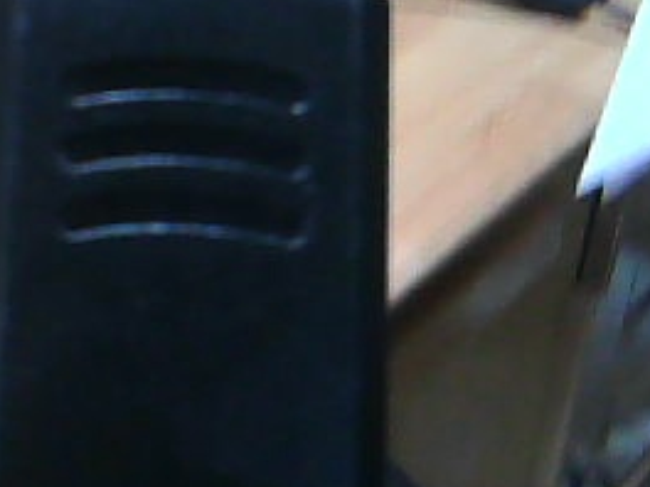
Pixel <102, 456> is how far from the camera in centimetres? Use a full sentence.
Answer: In this image, the depth of pixel <102, 456> is roughly 9.0 centimeters.
Along the viewing direction, how far away is pixel <486, 57> in centimetres? Use a full sentence.
Answer: The distance from the camera to pixel <486, 57> is 70.8 centimeters.
How long would a straight line from pixel <473, 97> to pixel <624, 163> be in centimetres? Use a full sentence.
Answer: The vector from pixel <473, 97> to pixel <624, 163> has a length of 36.1 centimeters.
i need the depth for pixel <473, 97>
In centimetres, please. Use a full sentence.
Answer: The estimated depth of pixel <473, 97> from the camera is 68.2 centimeters.
How much is the distance from pixel <102, 456> to pixel <646, 23> in centimetres? Use a full sentence.
Answer: The distance of pixel <102, 456> from pixel <646, 23> is about 29.6 centimeters.
Need to know the nearer one: pixel <646, 23> or pixel <444, 79>. Use a full sentence.
Answer: Between pixel <646, 23> and pixel <444, 79>, the one more in the foreground is pixel <646, 23>.
In terms of distance from the camera, does pixel <124, 210> exceed pixel <624, 163>? Yes or no?
Answer: No
Roughly how far is pixel <444, 79> from pixel <486, 57> in the actual scene in centimetres? Use a full sentence.
Answer: Between pixel <444, 79> and pixel <486, 57>, the distance is 3.2 centimeters.
